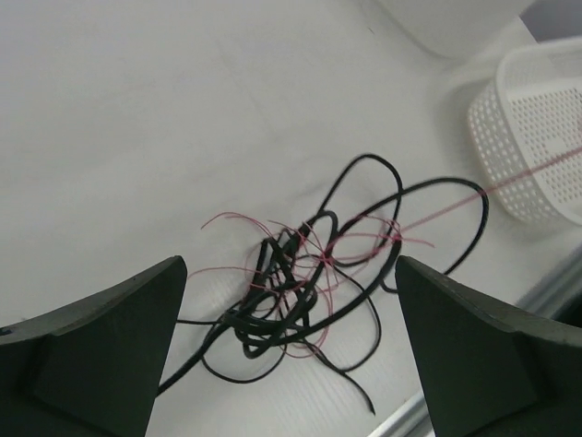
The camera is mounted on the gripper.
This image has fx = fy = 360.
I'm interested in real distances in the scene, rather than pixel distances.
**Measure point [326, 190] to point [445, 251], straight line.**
Roughly 170 millimeters.

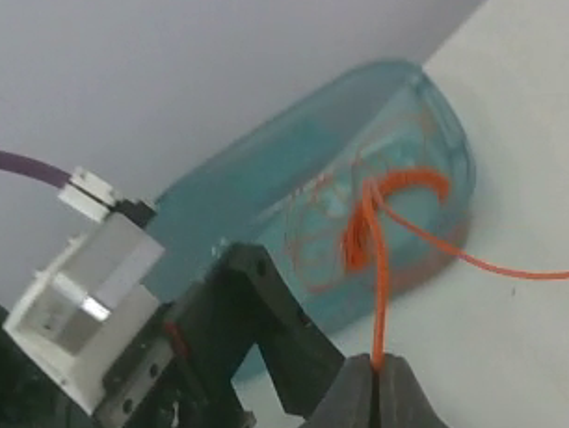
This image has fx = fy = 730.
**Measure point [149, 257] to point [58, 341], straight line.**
Roughly 44 millimeters.

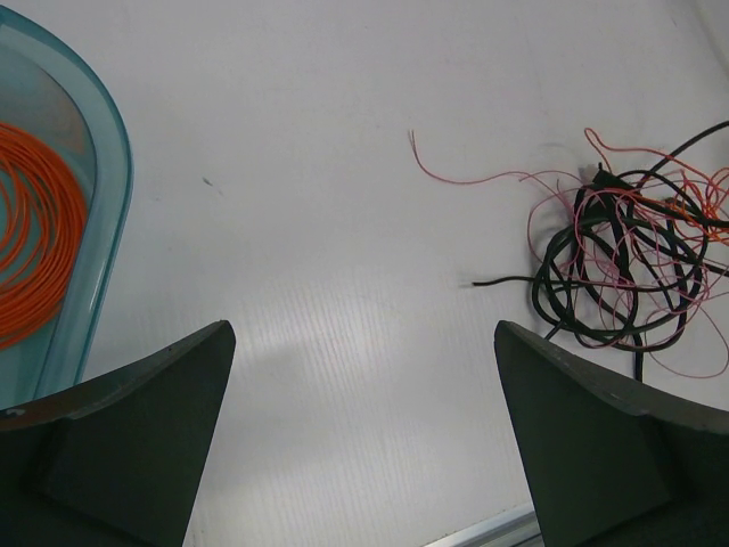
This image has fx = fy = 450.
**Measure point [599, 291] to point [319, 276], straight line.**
Roughly 250 millimeters.

